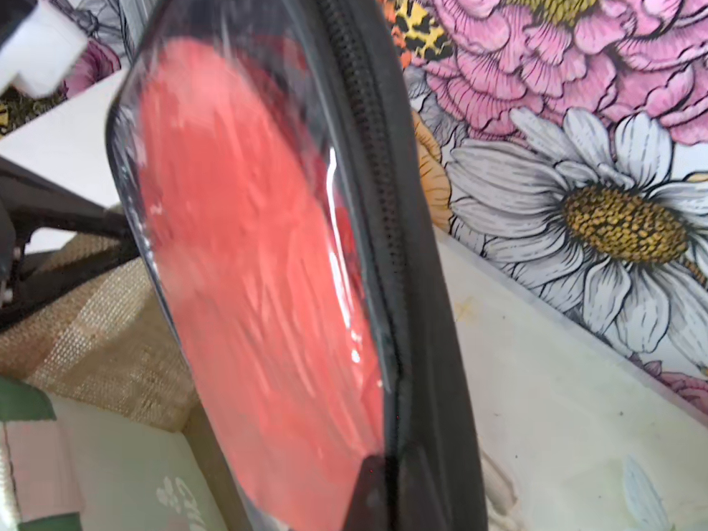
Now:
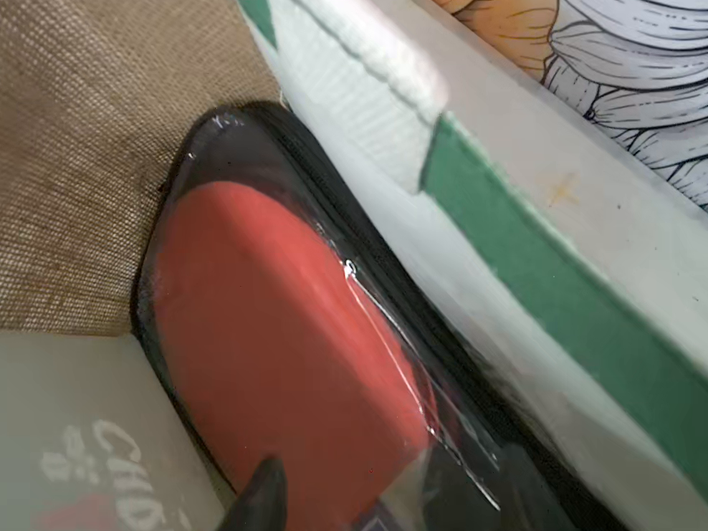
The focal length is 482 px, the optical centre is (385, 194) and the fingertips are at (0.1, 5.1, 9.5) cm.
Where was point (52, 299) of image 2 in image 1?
[146, 402]
